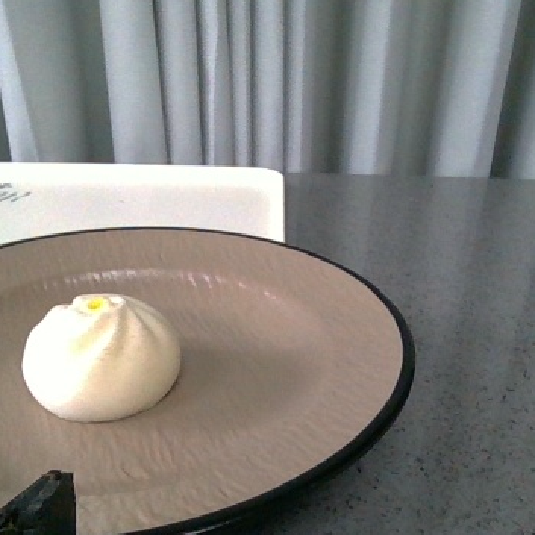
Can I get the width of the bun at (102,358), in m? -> 0.059
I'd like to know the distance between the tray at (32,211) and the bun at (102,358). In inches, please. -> 14.3
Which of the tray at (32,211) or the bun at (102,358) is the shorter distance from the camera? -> bun
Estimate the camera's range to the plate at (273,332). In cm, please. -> 27.2
